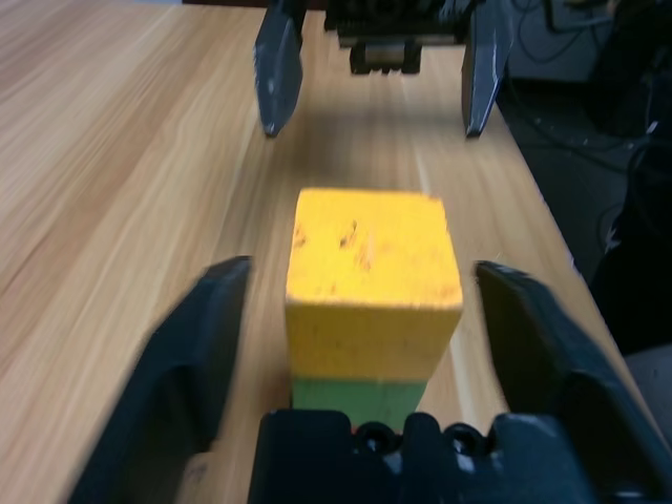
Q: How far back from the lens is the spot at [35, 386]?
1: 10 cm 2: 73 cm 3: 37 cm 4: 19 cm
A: 4: 19 cm
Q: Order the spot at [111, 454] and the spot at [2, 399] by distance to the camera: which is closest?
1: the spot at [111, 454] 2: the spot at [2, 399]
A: 1: the spot at [111, 454]
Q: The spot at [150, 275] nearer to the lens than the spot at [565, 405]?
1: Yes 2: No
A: 2: No
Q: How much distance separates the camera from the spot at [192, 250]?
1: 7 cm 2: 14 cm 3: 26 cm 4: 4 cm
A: 3: 26 cm
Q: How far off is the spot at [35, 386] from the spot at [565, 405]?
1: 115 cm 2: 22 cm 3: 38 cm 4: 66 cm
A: 2: 22 cm
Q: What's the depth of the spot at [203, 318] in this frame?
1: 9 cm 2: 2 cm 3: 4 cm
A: 1: 9 cm
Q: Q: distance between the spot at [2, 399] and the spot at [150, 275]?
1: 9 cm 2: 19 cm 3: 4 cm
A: 1: 9 cm
